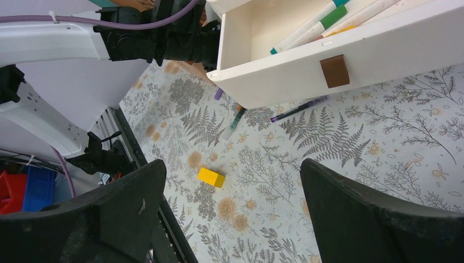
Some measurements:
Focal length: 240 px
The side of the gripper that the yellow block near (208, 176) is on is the left.
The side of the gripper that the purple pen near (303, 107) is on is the right.
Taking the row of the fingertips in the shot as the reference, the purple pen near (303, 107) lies above it.
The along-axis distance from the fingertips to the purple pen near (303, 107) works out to 24.2 centimeters.
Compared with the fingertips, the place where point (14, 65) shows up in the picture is higher.
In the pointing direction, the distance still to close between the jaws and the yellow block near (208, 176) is 15.8 centimeters.
